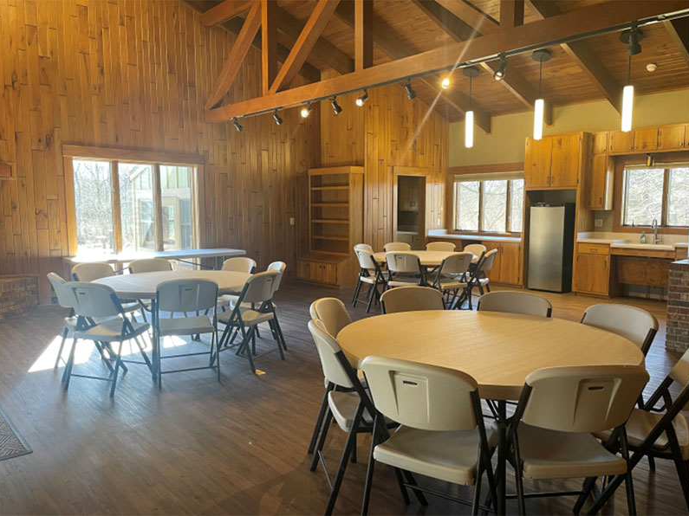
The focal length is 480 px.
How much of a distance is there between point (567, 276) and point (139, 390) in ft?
21.9

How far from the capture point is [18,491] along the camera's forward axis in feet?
7.94

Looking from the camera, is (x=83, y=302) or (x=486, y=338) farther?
(x=83, y=302)

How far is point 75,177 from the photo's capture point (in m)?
6.89

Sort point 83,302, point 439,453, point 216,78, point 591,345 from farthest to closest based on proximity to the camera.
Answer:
point 216,78, point 83,302, point 591,345, point 439,453

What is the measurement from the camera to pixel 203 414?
334cm

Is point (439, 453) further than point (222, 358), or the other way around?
point (222, 358)

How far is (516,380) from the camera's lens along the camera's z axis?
6.18ft

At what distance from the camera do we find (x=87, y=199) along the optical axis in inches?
275

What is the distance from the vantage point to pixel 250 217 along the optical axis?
28.6 feet

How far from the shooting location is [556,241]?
7778mm

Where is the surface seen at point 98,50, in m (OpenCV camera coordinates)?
(-3.52, -2.97, 6.93)

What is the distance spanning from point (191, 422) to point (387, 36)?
653 cm

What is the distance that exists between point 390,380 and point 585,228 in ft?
23.4

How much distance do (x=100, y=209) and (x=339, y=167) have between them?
3837 millimetres

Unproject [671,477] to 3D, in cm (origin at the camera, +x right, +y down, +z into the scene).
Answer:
(171, 115, 253)

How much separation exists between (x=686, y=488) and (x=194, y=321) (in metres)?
3.47

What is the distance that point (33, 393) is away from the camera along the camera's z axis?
12.1 feet

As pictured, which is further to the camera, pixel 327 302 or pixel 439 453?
pixel 327 302

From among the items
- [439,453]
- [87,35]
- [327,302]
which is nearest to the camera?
[439,453]

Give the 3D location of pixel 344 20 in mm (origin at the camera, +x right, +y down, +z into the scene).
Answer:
(0, -3590, 7305)

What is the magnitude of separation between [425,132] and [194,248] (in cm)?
480

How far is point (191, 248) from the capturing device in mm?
8049
